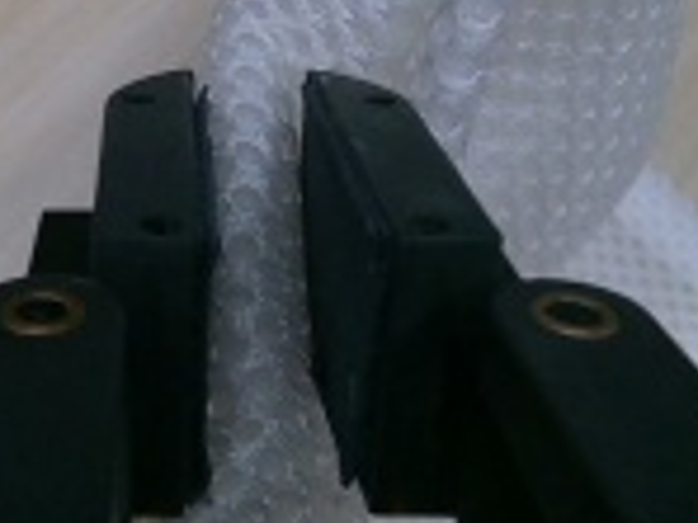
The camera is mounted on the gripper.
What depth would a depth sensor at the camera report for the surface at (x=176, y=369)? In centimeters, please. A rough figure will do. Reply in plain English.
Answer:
8 cm.
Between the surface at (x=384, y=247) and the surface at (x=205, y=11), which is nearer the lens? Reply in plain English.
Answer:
The surface at (x=384, y=247), I think.
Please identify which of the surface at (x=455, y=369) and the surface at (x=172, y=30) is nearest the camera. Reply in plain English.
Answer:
That's the surface at (x=455, y=369).
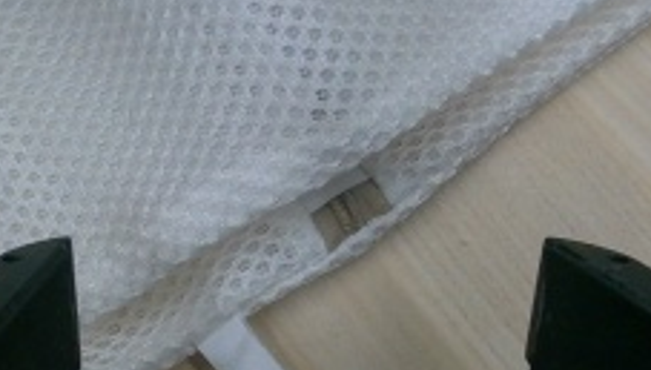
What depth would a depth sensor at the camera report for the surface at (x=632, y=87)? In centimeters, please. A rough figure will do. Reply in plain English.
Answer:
15 cm.
